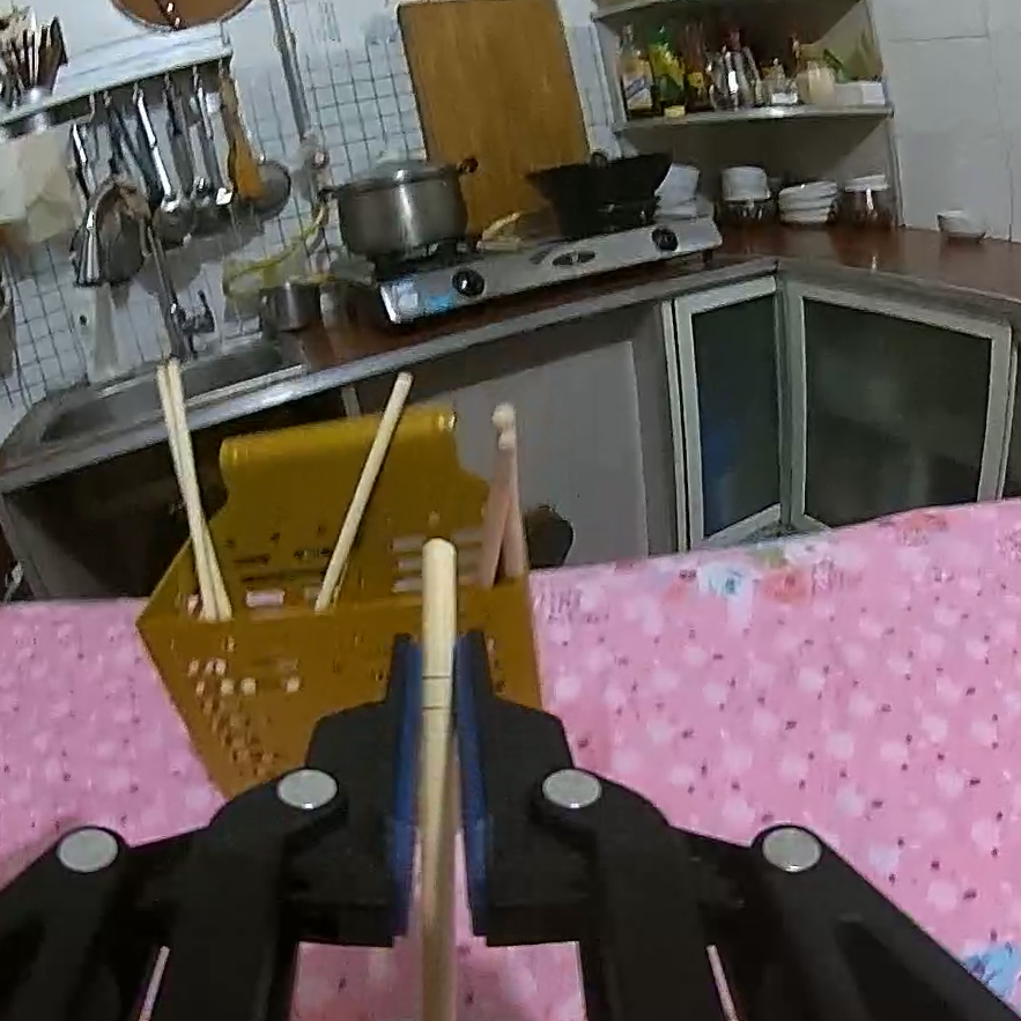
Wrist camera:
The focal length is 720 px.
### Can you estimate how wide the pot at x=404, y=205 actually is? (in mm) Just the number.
232

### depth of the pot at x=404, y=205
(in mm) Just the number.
1226

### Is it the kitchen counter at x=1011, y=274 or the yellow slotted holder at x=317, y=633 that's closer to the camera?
yellow slotted holder

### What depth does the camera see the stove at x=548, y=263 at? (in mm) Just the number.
1205

